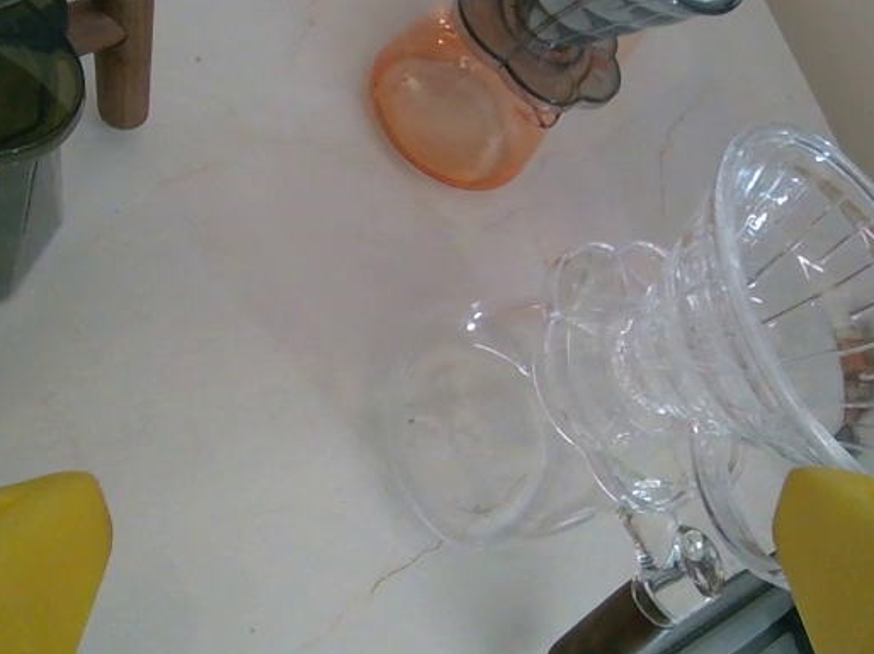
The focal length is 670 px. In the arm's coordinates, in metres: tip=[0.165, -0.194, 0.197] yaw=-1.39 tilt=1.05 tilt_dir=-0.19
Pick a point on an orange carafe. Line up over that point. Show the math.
Orange carafe: at (448, 104)
Where the gripper would land: (166, 570)
Error right in the picture: about 0.115 m
Error up in the picture: about 0.252 m
Picture right, in the arm's axes = (cos(yaw), sin(yaw)) = (cos(-1.39), sin(-1.39)) = (0.180, -0.984)
Picture up, in the arm's axes = (-sin(yaw), cos(yaw)) = (0.984, 0.180)
Move = error right * picture right + error up * picture up = 0.115 * (0.180, -0.984) + 0.252 * (0.984, 0.180) = (0.269, -0.068) m
Target = tip + move = (0.165, -0.194) + (0.269, -0.068) = (0.434, -0.262) m
Length of the move = sqrt(0.269^2 + (-0.068)^2) = 0.277 m
Lined up to begin with (within 0.02 m)? 0.277 >= 0.02, so no
